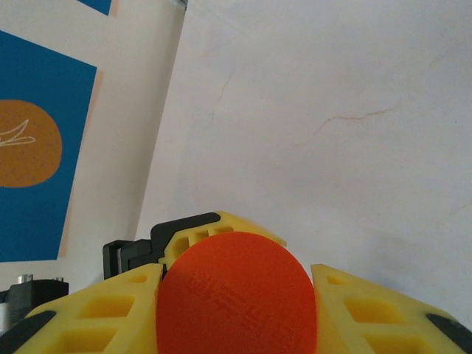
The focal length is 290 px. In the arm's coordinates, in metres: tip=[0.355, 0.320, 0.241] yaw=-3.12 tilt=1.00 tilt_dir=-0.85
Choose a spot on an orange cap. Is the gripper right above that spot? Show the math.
Orange cap: pixel (237, 294)
Going straight down, the gripper lands at: (238, 280)
Gap right in the picture: about 0.008 m
Gap up in the picture: about -0.003 m
Picture right, in the arm's axes = (cos(yaw), sin(yaw)) = (cos(-3.12), sin(-3.12)) = (-1.000, -0.022)
Picture up, in the arm's axes = (-sin(yaw), cos(yaw)) = (0.022, -1.000)
Move = gap right * picture right + gap up * picture up = 0.008 * (-1.000, -0.022) + (-0.003) * (0.022, -1.000) = (-0.008, 0.003) m
New position = tip + move = (0.355, 0.320) + (-0.008, 0.003) = (0.347, 0.323) m
Length of the move = sqrt((-0.008)^2 + 0.003^2) = 0.009 m
Lined up (within 0.02 m)? 0.009 < 0.02, so yes
